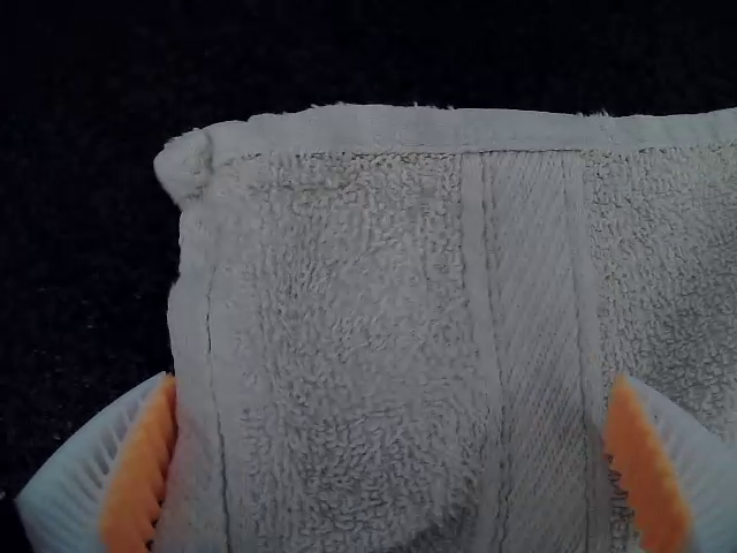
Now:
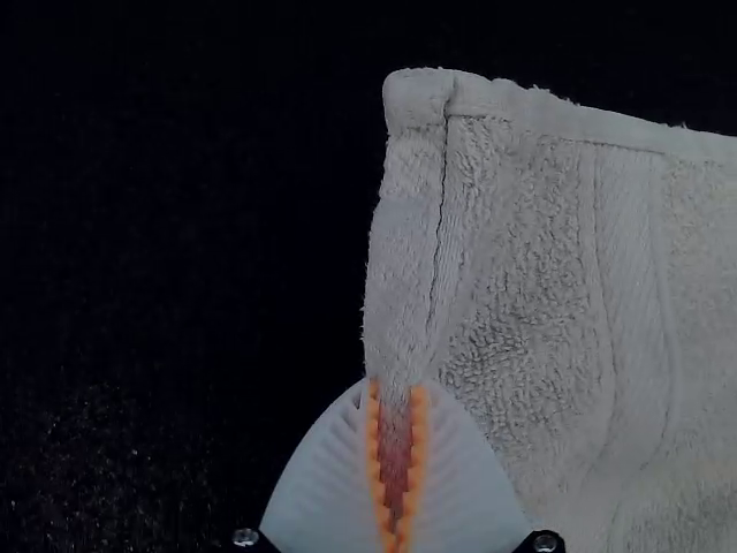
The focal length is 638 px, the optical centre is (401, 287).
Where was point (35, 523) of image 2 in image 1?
out of view
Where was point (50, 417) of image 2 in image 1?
out of view
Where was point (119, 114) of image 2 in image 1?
out of view
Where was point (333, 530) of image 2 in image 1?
out of view
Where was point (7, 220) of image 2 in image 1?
out of view
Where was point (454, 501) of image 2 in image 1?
out of view
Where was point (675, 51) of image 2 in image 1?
out of view
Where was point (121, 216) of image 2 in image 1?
out of view
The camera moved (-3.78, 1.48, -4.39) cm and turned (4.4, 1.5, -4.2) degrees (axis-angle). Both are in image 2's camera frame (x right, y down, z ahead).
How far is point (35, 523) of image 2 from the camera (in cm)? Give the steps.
Same point in image 1: out of view, so can't triangulate
Depth ≈ 12.7 cm
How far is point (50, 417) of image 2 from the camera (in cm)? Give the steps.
Same point in image 1: out of view, so can't triangulate
Depth ≈ 13.4 cm
